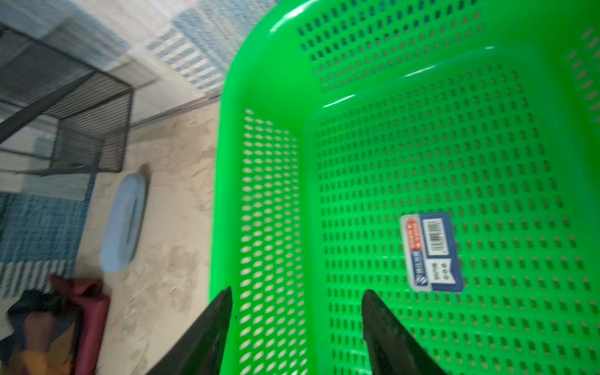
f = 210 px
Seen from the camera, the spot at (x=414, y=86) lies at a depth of 0.200 m.
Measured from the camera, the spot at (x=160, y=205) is 0.364 m away.
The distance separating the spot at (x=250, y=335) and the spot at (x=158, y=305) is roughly 0.254 m.
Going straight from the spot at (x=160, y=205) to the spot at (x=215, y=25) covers 0.276 m.
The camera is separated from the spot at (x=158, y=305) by 0.316 m.
